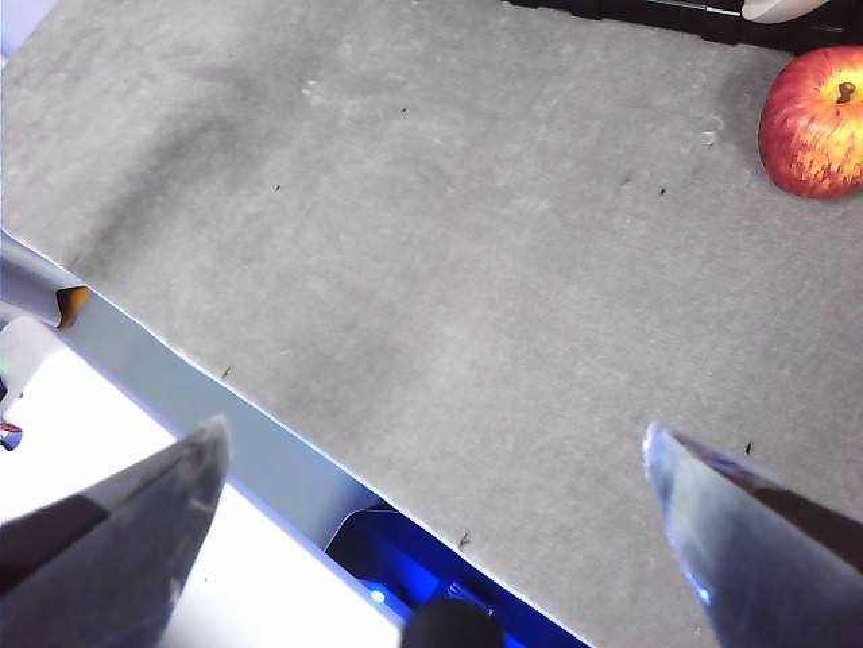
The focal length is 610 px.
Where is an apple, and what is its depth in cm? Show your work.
Position in the image: (811, 131)
Edge pixels: (810, 53), (810, 196)
Size in pixels = 196 - 53 = 143 px
True size: about 7.5 cm
Distance = focal length * true size / size in pixels = 610 * 7.5 / 143 = 32.0 cm
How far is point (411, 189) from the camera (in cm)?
45.5
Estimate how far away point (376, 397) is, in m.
0.40
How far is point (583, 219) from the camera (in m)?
0.40
